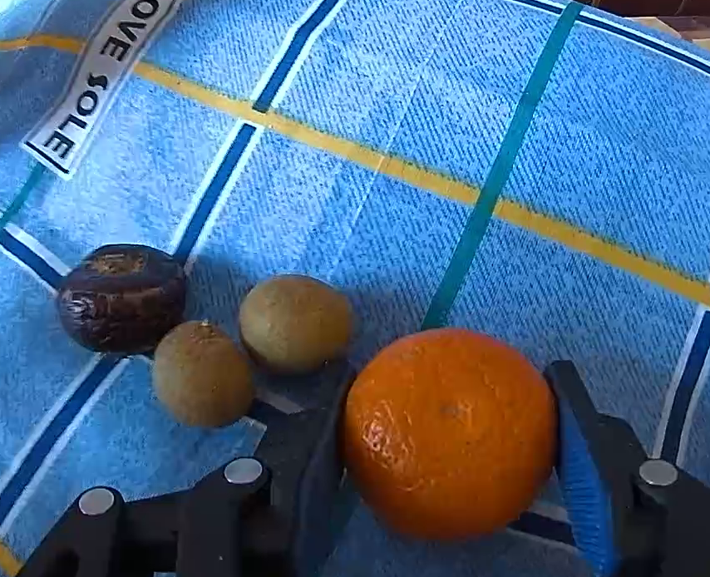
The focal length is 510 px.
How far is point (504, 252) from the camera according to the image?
140 millimetres

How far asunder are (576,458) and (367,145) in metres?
0.107

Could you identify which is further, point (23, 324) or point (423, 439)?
point (23, 324)

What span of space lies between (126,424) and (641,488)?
0.404 feet

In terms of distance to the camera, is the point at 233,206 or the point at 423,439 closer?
the point at 423,439

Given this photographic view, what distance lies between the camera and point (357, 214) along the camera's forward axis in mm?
149

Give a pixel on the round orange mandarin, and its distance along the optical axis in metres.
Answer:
[451,434], 0.091 metres

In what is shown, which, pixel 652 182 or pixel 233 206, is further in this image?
pixel 233 206

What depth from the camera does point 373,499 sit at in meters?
0.095

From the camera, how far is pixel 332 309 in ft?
0.417

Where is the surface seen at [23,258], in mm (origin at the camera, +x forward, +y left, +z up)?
(154, 119, 7)

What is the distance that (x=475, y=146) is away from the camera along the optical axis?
14.5 centimetres

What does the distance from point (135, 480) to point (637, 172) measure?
6.56 inches

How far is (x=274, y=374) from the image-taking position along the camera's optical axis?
0.452 ft

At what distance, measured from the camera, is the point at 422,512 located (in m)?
0.089

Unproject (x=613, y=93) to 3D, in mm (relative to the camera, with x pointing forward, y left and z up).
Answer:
(137, -80, 61)

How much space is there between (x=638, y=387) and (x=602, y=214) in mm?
52

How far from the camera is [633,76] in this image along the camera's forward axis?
136 mm
